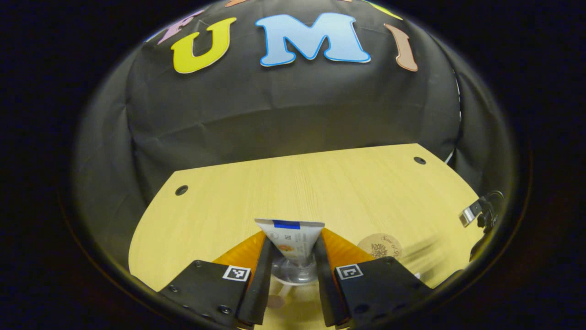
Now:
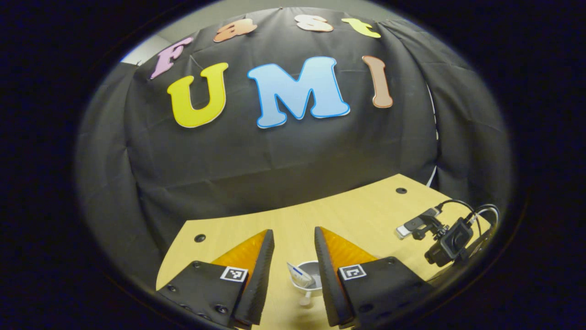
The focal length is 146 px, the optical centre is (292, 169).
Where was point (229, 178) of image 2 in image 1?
[223, 122]
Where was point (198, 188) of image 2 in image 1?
[190, 134]
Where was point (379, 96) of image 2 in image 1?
[403, 58]
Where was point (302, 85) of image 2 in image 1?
[316, 31]
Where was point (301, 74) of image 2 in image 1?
[316, 23]
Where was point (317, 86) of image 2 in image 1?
[332, 34]
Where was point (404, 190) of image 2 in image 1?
[423, 161]
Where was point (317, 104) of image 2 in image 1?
[331, 48]
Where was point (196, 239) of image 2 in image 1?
[177, 192]
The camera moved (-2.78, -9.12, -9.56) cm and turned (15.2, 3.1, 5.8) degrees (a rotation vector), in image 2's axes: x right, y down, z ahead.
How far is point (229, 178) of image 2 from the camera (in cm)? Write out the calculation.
Match in image 1: (223, 122)
Lens distortion: too large to triangulate
Depth ≈ 61.2 cm
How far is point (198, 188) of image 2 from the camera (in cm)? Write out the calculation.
Match in image 1: (190, 134)
Lens distortion: too large to triangulate
Depth ≈ 60.7 cm
